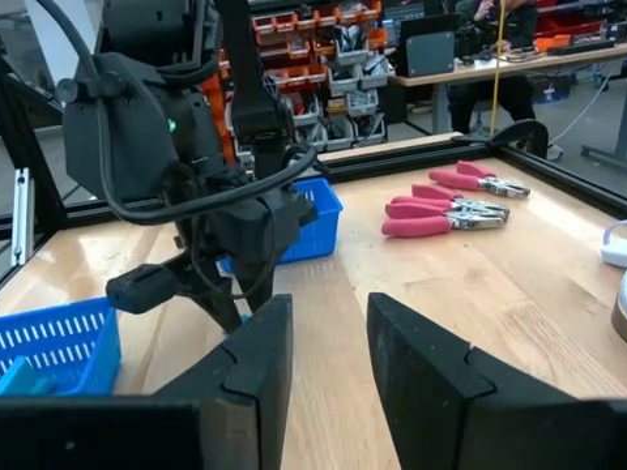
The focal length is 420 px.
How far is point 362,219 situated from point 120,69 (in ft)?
1.246

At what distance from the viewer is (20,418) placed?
34mm

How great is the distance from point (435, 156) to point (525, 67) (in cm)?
174.8

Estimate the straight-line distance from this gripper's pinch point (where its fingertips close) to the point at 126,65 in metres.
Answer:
0.185

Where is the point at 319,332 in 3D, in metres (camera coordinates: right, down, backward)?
(0.004, 0.082, -0.360)

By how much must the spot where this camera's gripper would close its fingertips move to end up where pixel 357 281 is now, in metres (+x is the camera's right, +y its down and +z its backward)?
(0.039, 0.027, -0.314)

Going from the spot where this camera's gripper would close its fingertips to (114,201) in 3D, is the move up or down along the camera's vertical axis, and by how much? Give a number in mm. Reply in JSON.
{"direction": "up", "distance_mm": 36}

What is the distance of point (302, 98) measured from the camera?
2.187 metres

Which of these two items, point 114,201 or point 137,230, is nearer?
point 114,201

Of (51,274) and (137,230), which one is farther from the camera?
(137,230)

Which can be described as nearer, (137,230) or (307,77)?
(137,230)

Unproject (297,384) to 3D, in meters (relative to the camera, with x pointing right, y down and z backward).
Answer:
(-0.012, 0.110, -0.310)

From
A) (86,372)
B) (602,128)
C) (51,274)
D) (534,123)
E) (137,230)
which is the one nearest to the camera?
(86,372)

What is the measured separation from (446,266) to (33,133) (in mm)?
594

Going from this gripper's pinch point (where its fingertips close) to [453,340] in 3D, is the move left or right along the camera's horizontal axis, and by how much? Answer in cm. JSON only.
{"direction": "right", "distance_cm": 2.2}

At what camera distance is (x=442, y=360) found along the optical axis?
0.070 meters

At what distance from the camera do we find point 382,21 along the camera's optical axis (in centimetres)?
214.5

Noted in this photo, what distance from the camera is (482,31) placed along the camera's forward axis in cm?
237.7

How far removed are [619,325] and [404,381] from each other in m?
0.312

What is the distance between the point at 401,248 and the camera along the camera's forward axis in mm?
472

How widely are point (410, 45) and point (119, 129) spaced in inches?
84.68

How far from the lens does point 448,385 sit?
0.064 meters

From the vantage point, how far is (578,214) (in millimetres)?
487

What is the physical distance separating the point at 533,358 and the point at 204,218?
0.251 metres

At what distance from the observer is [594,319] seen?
0.334 meters

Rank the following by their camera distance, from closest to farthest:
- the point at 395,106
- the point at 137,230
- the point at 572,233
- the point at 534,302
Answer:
the point at 534,302 < the point at 572,233 < the point at 137,230 < the point at 395,106

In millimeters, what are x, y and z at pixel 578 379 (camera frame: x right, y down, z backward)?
(173, 95, -285)
